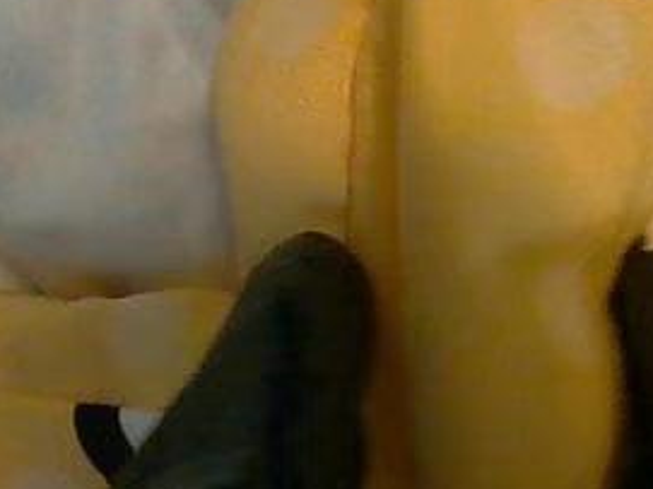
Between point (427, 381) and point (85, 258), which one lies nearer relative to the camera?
point (427, 381)

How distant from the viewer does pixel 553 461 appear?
8.5 cm

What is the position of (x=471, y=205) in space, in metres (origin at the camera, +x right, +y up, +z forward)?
(0.013, 0.004, 0.088)

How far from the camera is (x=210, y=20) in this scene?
0.126m

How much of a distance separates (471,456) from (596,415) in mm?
12

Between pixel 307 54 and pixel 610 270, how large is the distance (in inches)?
1.58

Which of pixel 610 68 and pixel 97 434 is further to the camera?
pixel 97 434

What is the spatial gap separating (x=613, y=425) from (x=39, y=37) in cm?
9.0

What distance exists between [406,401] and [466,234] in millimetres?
17

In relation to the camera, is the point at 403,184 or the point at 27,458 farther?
the point at 27,458

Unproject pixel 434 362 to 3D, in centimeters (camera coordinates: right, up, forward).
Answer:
(1.0, -1.1, 9.0)

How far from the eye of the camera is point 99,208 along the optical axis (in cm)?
14.2

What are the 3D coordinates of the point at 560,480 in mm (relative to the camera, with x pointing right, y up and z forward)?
(21, -21, 84)

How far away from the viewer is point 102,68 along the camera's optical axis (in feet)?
0.432

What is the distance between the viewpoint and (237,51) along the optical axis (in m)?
0.114

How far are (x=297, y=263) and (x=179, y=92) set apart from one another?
0.152 ft

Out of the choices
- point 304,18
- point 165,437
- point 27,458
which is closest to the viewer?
point 165,437

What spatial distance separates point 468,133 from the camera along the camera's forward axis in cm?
8.8

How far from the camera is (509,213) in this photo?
0.087m

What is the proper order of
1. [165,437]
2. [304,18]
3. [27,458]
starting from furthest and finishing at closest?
[27,458]
[304,18]
[165,437]

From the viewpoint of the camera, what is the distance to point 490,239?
3.45 inches

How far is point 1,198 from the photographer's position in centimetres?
14.5

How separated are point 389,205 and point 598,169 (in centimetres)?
2.1
